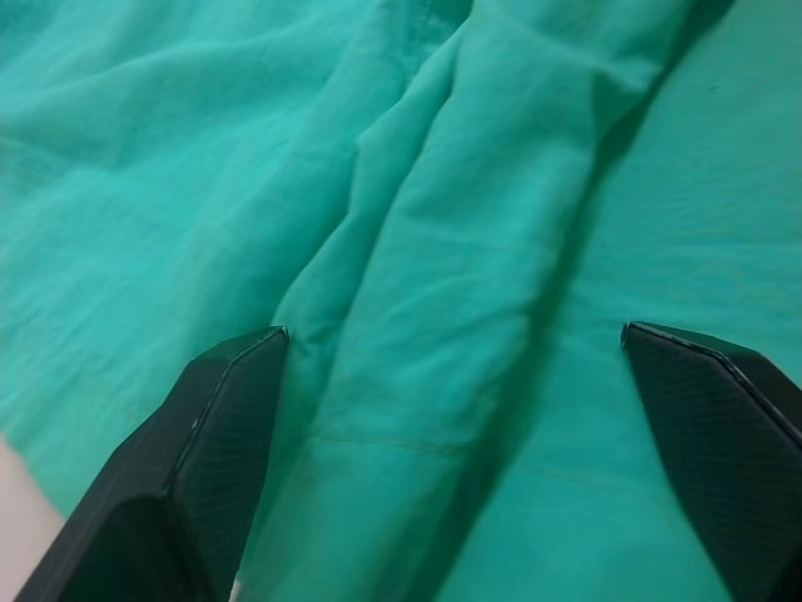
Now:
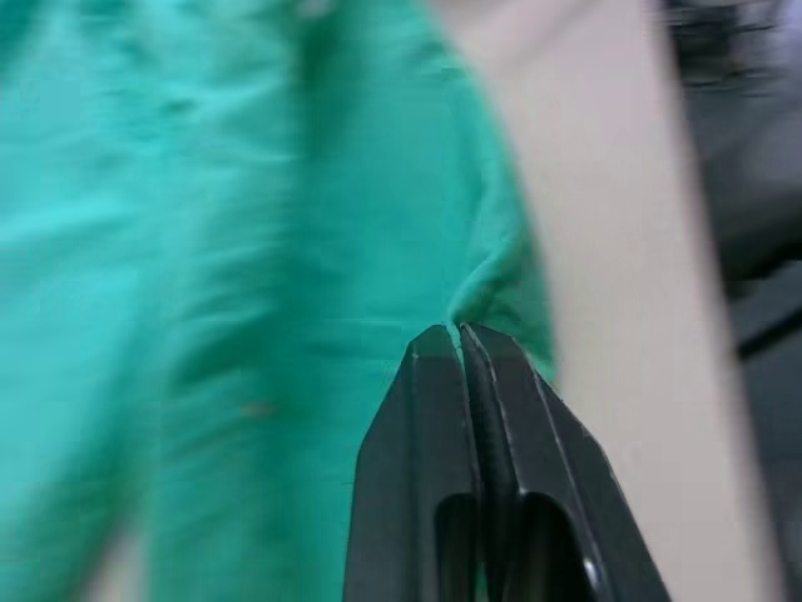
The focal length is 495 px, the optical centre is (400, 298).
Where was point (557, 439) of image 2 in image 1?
on the gripper
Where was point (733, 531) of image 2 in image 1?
out of view
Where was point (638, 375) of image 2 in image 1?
out of view
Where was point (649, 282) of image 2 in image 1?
out of view
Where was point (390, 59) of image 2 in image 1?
out of view
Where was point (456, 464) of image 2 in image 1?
on the gripper
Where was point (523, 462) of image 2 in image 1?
on the gripper
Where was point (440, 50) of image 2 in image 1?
out of view
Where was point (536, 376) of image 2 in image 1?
on the gripper
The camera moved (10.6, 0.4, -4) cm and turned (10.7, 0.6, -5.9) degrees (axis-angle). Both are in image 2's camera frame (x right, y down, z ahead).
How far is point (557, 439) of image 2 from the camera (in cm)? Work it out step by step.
Same point in image 1: it moves with the camera, so can't triangulate
Depth ≈ 6.3 cm
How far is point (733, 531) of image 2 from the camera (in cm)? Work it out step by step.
Same point in image 1: out of view, so can't triangulate
Depth ≈ 10.5 cm
